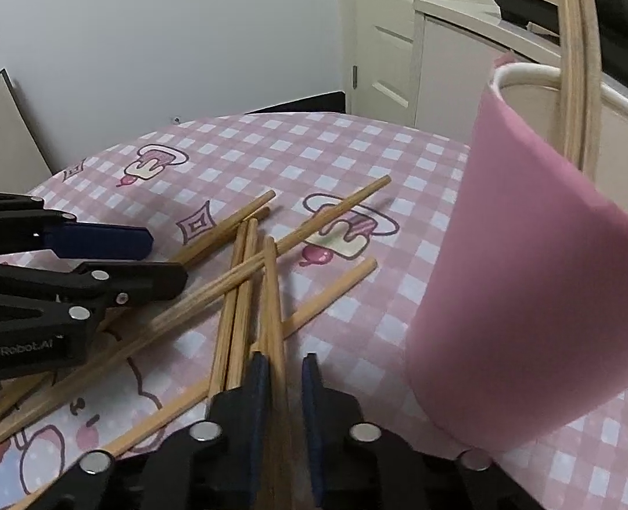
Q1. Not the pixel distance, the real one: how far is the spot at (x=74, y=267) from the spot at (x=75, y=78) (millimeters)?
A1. ~1344 mm

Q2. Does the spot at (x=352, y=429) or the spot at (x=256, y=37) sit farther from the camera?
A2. Farther: the spot at (x=256, y=37)

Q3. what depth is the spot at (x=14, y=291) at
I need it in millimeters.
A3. 87 mm.

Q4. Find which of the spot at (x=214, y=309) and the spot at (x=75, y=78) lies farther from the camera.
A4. Probably the spot at (x=75, y=78).

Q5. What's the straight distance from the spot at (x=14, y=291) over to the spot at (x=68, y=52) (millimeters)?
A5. Close to 1416 mm.

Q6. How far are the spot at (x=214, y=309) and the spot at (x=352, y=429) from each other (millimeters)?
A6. approx 99 mm

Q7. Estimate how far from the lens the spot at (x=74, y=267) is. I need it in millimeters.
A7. 176 mm, roughly.

